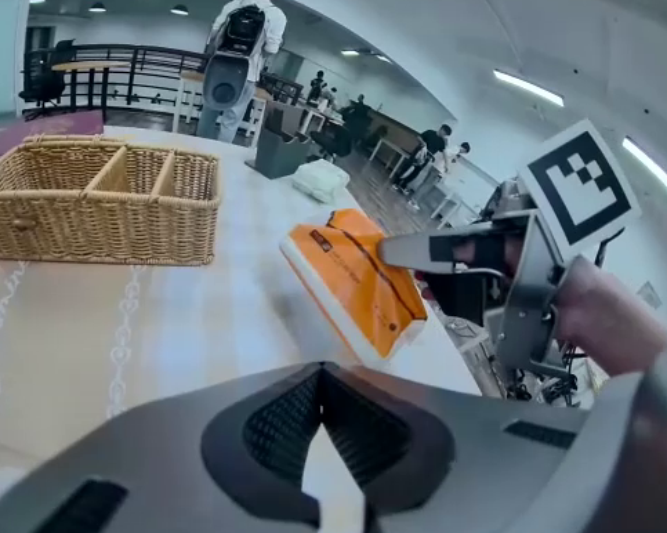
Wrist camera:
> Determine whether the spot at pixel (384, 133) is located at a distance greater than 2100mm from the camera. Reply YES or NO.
YES.
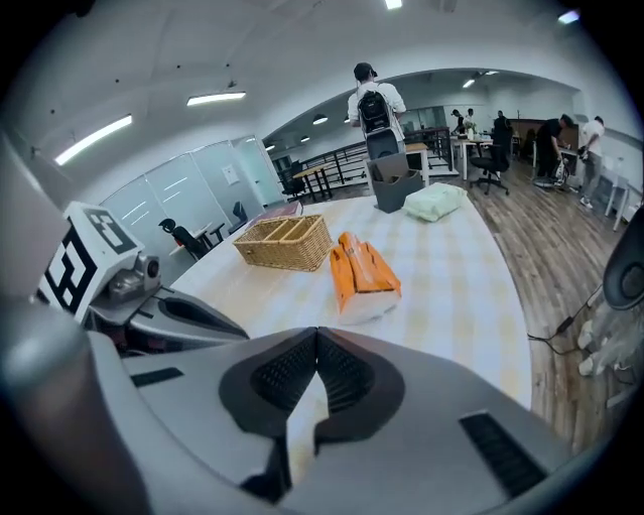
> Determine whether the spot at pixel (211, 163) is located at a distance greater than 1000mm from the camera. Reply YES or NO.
YES.
